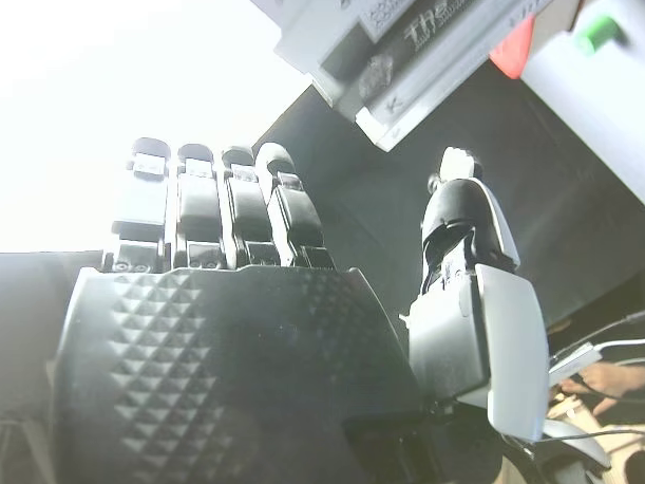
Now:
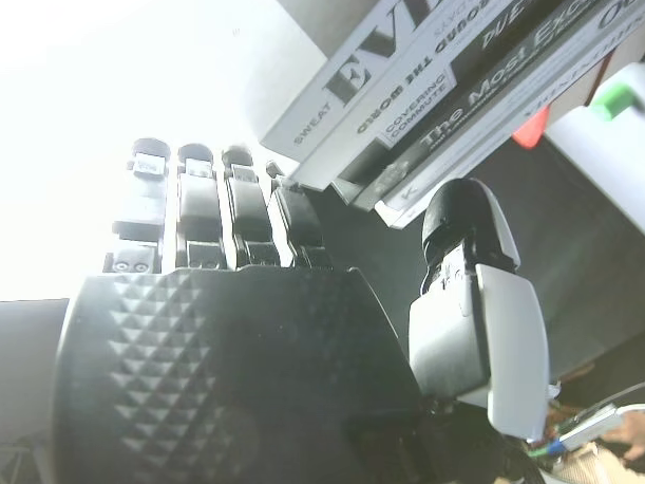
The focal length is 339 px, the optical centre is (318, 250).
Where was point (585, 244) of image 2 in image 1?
[566, 200]
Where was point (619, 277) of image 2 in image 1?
[598, 231]
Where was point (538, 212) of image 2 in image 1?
[522, 168]
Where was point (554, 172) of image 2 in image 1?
[538, 127]
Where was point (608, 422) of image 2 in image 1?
[585, 358]
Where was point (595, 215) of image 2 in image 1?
[577, 170]
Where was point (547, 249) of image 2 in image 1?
[529, 206]
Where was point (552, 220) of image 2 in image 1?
[535, 176]
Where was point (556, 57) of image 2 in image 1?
out of view
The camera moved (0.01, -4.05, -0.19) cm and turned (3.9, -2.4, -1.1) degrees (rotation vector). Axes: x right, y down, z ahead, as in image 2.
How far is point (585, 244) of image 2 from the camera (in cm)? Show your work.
In image 1: (566, 200)
Lens distortion: too large to triangulate
Depth by eye ~ 73.2 cm
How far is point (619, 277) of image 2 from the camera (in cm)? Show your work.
In image 1: (598, 231)
Lens distortion: too large to triangulate
Depth by eye ~ 72.6 cm
